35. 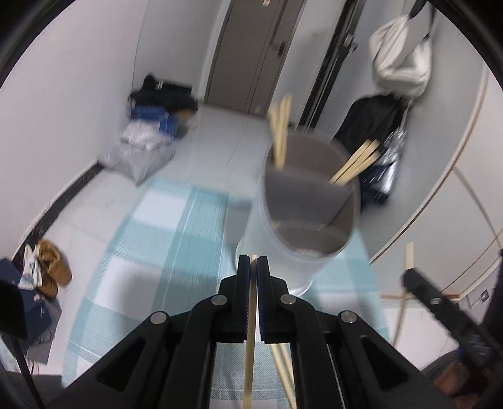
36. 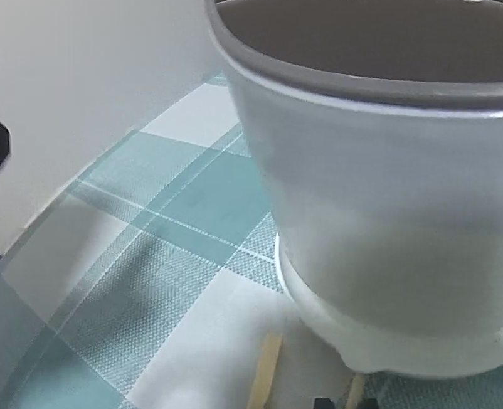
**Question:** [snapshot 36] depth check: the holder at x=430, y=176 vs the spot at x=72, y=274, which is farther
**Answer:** The spot at x=72, y=274

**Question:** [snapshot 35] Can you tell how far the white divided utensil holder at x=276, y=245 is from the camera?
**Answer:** Roughly 174mm

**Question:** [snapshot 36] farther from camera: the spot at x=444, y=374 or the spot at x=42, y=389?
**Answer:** The spot at x=42, y=389

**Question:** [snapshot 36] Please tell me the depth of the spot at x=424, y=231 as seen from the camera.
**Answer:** Roughly 62mm

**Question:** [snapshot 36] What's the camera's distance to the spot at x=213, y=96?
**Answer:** Roughly 289mm

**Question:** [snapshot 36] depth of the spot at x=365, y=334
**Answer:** Roughly 103mm

